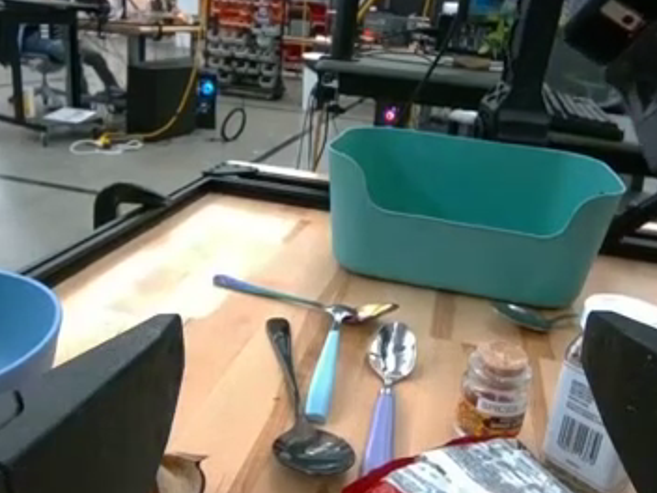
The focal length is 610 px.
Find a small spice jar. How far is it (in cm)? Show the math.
Position in the image: (493, 404)
Edges: (462, 385), (527, 394)
Size in pixels = √((527 − 462)² + (394 − 385)²) = 66 px
True size ≈ 3.8 cm
Depth = focal length × true size / size in pixels = 610 × 3.8 / 66 = 35.1 cm
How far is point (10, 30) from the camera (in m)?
4.020
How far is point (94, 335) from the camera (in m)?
0.446
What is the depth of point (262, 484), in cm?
31.9
